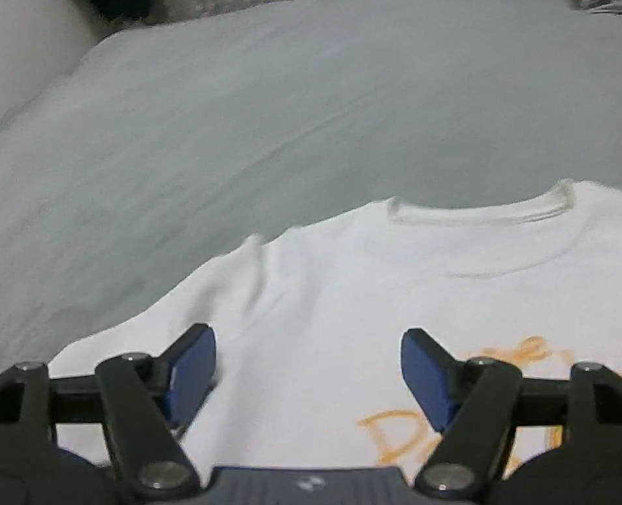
| the white long-sleeved shirt at x=532, y=308 vs the spot at pixel x=12, y=411 farther | The white long-sleeved shirt at x=532, y=308. |
| more remote of the spot at pixel x=524, y=202 and the grey bed at x=303, y=98 | The grey bed at x=303, y=98. |
| distance from camera to the spot at pixel x=93, y=7 | 199.2 cm. |
| the white long-sleeved shirt at x=532, y=308 → the grey bed at x=303, y=98 length | 44.6 cm. |
